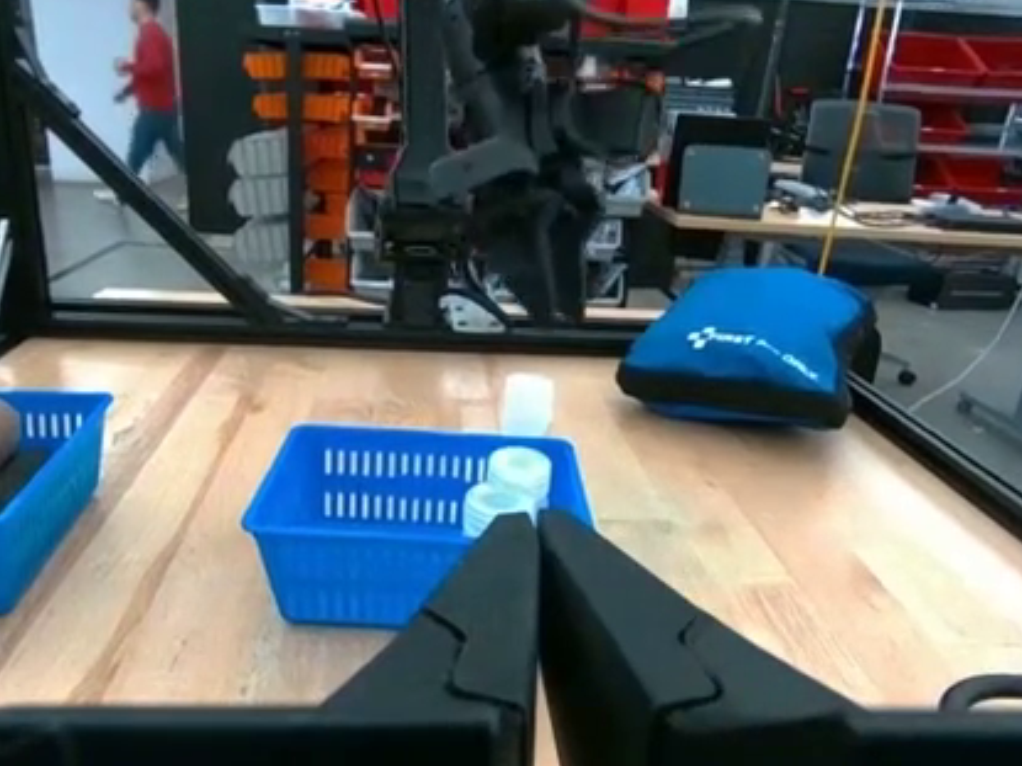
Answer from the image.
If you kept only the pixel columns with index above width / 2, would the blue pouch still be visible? yes
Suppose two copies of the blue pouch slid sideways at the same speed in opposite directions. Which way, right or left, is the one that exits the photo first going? right
